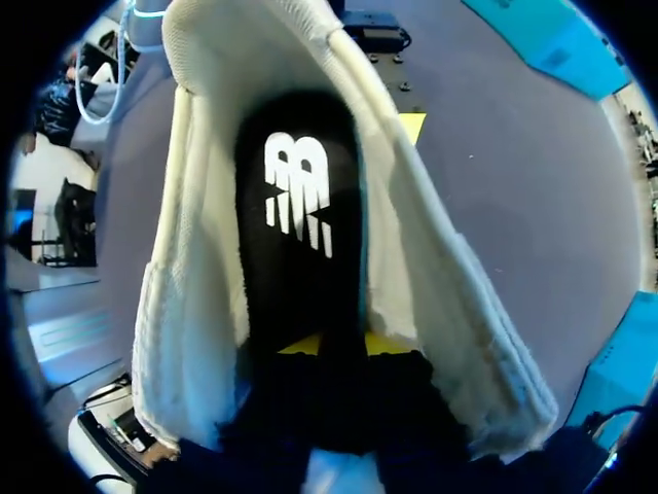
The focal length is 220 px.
the spot at pixel column 448, row 215 depth from viewpoint: 0.13 metres
how much farther the spot at pixel column 438, row 193 is than the spot at pixel column 416, row 100: 0.05 metres
distance from camera to the spot at pixel column 421, row 134: 0.13 metres
the spot at pixel column 515, row 319 ↔ the spot at pixel column 438, row 193 distance: 0.12 metres
